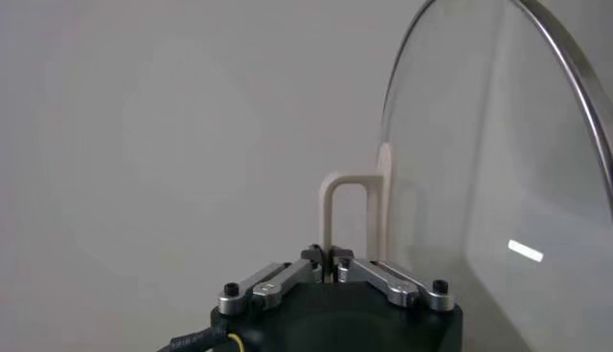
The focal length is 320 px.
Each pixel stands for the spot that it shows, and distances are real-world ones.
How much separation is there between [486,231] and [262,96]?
1.392 feet

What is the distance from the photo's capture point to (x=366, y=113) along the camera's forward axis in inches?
21.05

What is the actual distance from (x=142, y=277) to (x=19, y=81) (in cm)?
43.5

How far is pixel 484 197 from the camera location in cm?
49.8

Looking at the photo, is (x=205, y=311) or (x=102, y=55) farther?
(x=205, y=311)

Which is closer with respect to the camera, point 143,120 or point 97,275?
point 143,120

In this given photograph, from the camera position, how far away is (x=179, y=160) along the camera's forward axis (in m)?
0.587

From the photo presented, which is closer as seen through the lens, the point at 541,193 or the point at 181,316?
the point at 541,193

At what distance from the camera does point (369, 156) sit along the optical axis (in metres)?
0.551

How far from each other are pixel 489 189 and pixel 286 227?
350 millimetres

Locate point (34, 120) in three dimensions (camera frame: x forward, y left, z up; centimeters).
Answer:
(59.1, 52.2, 11.2)

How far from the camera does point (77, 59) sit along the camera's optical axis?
55.6 cm

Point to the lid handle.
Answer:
(327,212)

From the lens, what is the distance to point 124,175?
1.984 ft

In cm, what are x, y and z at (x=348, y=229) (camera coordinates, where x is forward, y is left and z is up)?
(58.6, -7.2, -9.3)

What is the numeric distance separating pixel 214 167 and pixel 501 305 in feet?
1.662

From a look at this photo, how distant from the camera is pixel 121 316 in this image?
68.2 centimetres

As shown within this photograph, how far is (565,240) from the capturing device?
1.027ft
